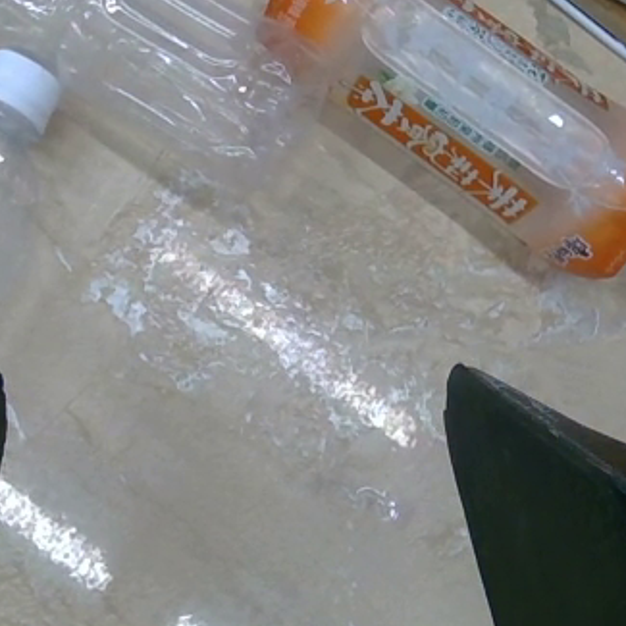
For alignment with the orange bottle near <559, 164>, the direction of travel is right.
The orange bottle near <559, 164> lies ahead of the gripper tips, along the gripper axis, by 131 millimeters.
